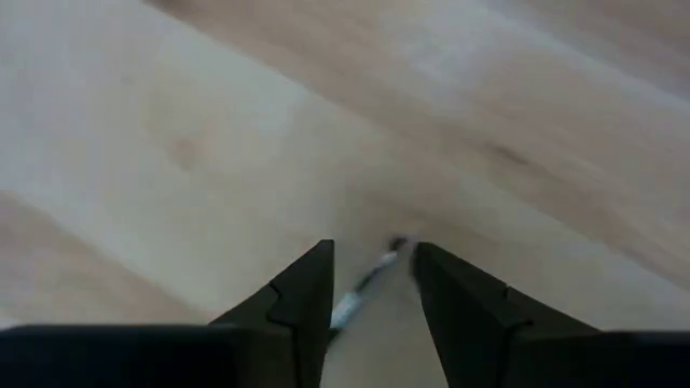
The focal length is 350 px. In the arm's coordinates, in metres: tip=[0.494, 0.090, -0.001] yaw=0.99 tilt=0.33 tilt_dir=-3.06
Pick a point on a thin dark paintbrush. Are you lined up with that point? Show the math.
Thin dark paintbrush: pixel (361, 290)
Spot straight below the gripper: (381, 247)
Offset right in the image: about -0.007 m
Offset up in the image: about -0.015 m
Image right, in the arm's axes = (cos(yaw), sin(yaw)) = (cos(0.99), sin(0.99)) = (0.549, 0.836)
Image up, in the arm's axes = (-sin(yaw), cos(yaw)) = (-0.836, 0.549)
Move = offset right * image right + offset up * image up = -0.007 * (0.549, 0.836) + (-0.015) * (-0.836, 0.549) = (0.009, -0.014) m
New position = tip + move = (0.494, 0.090) + (0.009, -0.014) = (0.503, 0.076) m
Distance to move = sqrt(0.009^2 + (-0.014)^2) = 0.017 m
Lined up (within 0.02 m)? 0.017 < 0.02, so yes
